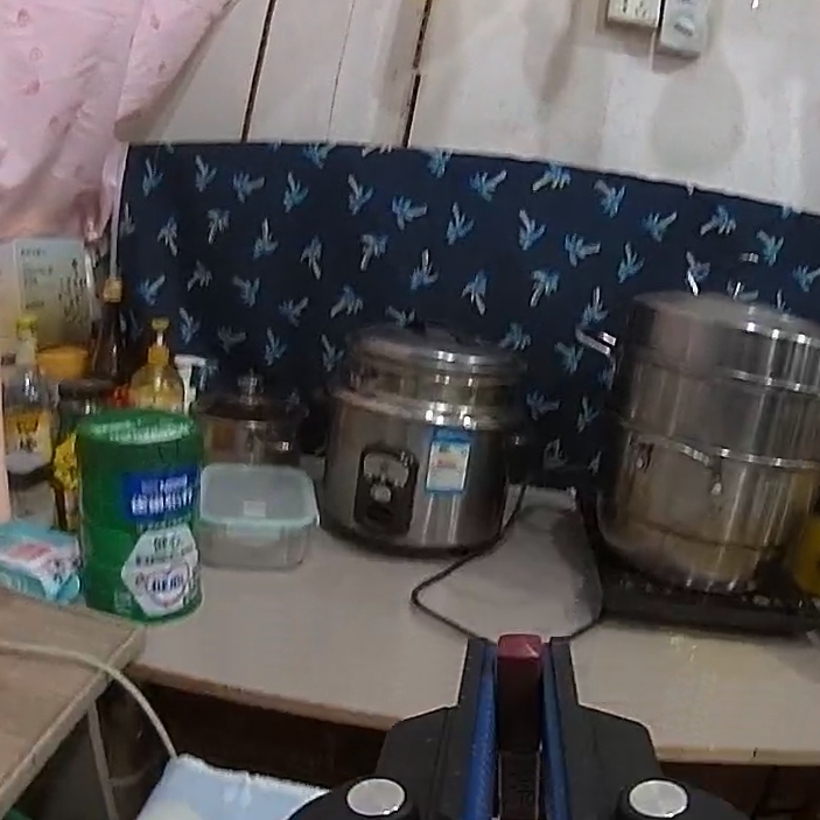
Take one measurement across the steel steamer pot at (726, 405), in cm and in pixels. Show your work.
True size ≈ 33.3 cm
Edge pixels: (703, 589), (718, 295)
Size in pixels = √((718 − 703)² + (589 − 295)²) = 294 px
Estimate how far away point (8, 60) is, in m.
0.631
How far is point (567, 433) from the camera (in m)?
1.139
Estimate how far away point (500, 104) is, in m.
1.079
